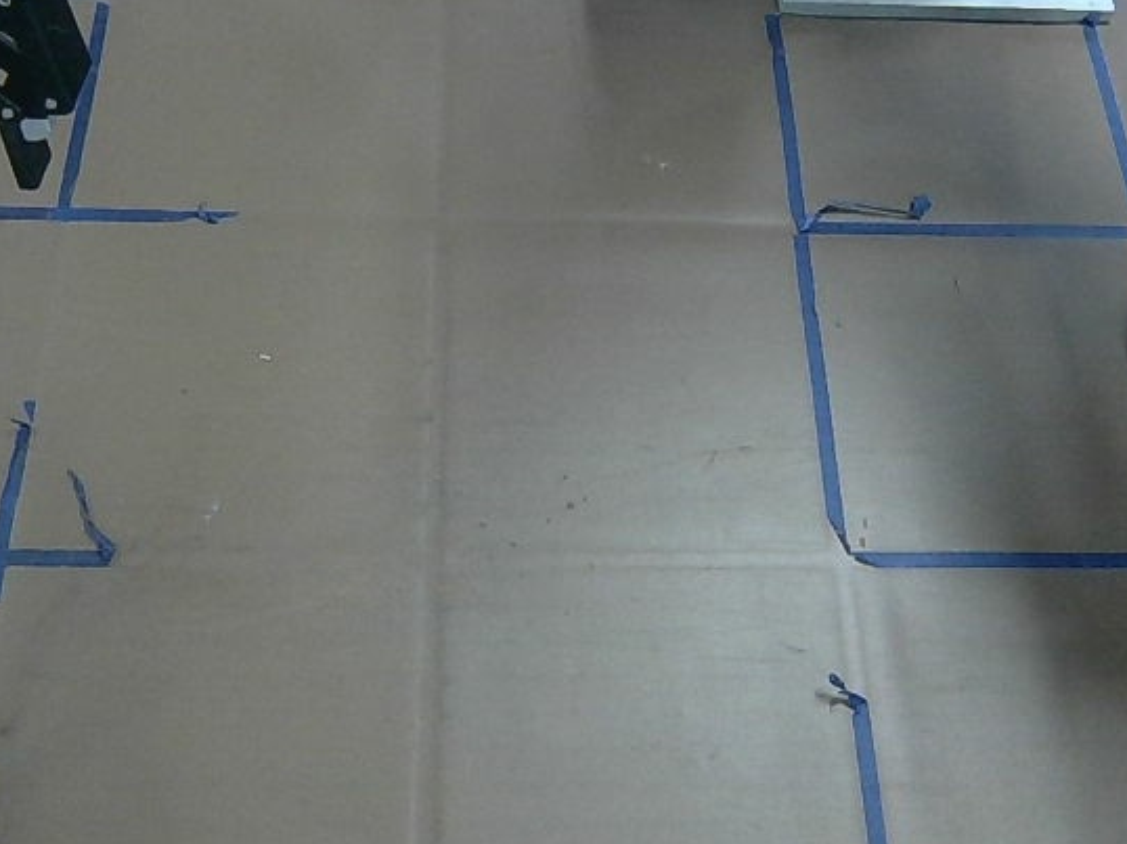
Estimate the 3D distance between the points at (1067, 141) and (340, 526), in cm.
57.8
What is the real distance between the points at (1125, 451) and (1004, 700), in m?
0.19
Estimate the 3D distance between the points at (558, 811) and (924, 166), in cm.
51.0
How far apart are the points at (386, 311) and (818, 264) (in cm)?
28.8
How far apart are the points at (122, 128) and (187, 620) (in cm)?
35.7
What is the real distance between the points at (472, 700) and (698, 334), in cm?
27.9
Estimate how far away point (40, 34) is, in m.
0.54
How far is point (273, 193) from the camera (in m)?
0.98
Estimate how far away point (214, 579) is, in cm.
83.9
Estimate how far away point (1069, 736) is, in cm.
82.4
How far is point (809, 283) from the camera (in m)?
0.96
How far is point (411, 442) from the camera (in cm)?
89.0
